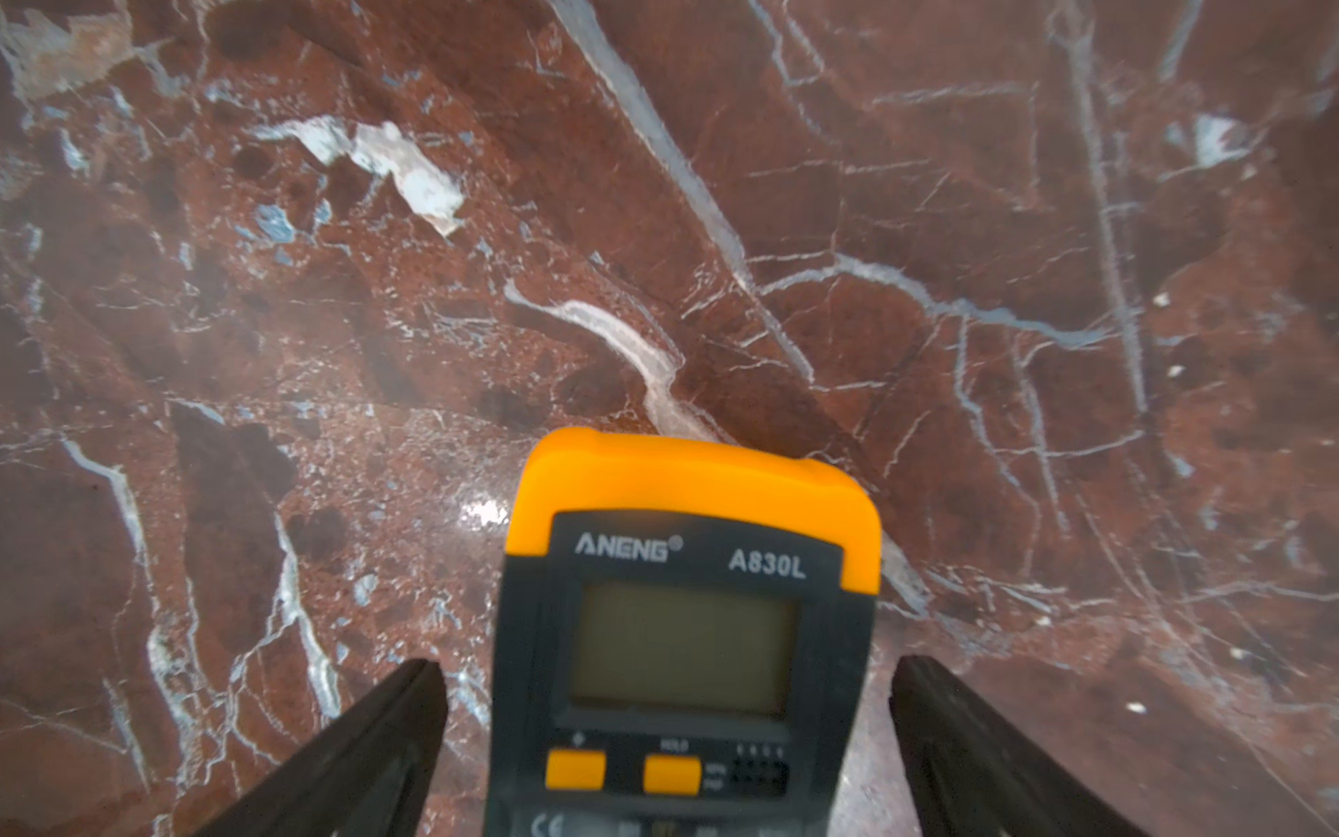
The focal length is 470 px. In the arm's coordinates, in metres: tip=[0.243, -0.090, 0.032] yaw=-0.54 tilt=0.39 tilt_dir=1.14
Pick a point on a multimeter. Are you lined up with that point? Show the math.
Multimeter: at (684, 616)
Spot straight below the gripper: (667, 681)
Offset right in the image ≈ 0.004 m
Offset up in the image ≈ 0.017 m
Image right, in the arm's axes = (cos(yaw), sin(yaw)) = (cos(-0.54), sin(-0.54)) = (0.858, -0.514)
Image up, in the arm's axes = (-sin(yaw), cos(yaw)) = (0.514, 0.858)
Move = offset right · image right + offset up · image up = 0.004 · (0.858, -0.514) + 0.017 · (0.514, 0.858) = (0.012, 0.013) m
Goal = tip + move = (0.243, -0.090) + (0.012, 0.013) = (0.255, -0.077) m
Distance to move = √(0.012² + 0.013²) = 0.018 m
Lined up (within 0.02 m)? 0.018 < 0.02, so yes
